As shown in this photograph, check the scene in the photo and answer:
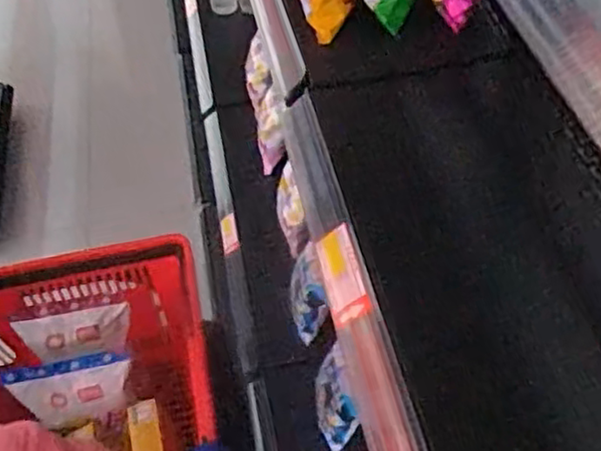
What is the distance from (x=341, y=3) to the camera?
2.396 feet

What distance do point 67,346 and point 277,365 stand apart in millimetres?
364

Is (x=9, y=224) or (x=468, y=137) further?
(x=9, y=224)

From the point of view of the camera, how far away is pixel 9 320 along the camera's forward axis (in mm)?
948

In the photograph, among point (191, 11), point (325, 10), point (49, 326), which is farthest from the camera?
point (191, 11)

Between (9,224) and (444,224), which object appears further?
(9,224)

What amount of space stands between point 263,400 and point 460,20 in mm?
709

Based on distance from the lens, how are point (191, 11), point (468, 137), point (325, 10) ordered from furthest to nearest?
point (191, 11) > point (468, 137) > point (325, 10)

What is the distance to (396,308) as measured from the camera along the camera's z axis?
94.7 centimetres

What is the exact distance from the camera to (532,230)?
2.783ft

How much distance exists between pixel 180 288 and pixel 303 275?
0.213 m

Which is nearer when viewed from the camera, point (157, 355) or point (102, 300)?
point (102, 300)

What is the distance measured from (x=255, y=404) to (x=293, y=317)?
184 mm

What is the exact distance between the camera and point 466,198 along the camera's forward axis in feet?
2.885

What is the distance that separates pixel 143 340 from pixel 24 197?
0.976 meters

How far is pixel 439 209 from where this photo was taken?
90.7cm

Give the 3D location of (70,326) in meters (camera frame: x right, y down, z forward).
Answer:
(-0.318, 0.139, 0.941)

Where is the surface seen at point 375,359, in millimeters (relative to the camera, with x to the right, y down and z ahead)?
(106, 190, 971)

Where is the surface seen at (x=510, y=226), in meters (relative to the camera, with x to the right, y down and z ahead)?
(0.265, 0.002, 0.867)

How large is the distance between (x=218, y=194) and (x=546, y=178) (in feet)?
3.367

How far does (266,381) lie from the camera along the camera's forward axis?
3.814ft

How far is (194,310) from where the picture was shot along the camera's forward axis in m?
1.030

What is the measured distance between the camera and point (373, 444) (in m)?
0.944
